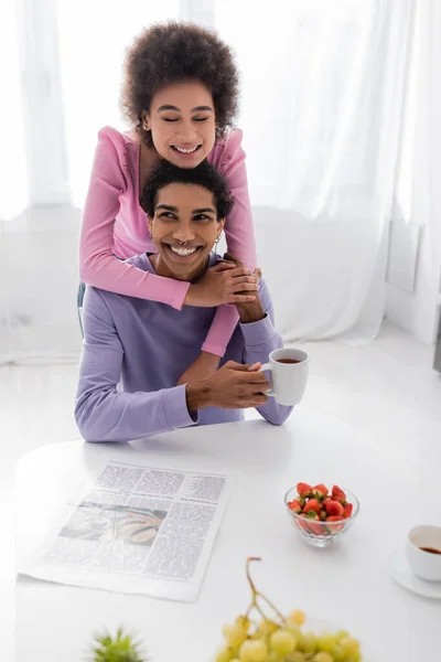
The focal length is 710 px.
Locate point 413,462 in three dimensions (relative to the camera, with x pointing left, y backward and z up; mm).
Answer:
(-656, -2400, -447)

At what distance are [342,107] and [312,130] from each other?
0.59ft

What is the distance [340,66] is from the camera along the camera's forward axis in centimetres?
329

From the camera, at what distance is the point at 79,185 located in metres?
3.21

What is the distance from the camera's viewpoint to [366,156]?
3.46 meters

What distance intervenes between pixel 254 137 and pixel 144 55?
6.17 ft

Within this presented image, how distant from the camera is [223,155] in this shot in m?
1.75

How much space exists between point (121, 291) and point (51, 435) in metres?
1.31

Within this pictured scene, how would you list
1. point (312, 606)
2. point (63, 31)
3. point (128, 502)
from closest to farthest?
point (312, 606)
point (128, 502)
point (63, 31)

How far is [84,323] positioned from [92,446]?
0.30 m

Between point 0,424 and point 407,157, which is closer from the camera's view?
point 0,424

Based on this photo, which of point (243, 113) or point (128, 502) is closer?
point (128, 502)

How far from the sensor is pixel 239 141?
180 centimetres

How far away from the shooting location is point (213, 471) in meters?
1.18

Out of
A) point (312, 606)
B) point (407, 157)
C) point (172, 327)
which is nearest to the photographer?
point (312, 606)

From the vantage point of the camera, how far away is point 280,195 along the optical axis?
346 centimetres

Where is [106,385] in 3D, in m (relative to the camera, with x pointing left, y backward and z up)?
(0.23, -1.40, -0.11)

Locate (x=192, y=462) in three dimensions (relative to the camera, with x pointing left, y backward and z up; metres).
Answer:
(0.05, -1.21, -0.23)

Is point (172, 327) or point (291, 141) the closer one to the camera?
point (172, 327)

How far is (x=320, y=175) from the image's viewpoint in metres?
3.46

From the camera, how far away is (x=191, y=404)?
1.29m

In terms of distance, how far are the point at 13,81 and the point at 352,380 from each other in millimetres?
1961

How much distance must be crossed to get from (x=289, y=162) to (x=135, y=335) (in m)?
2.15
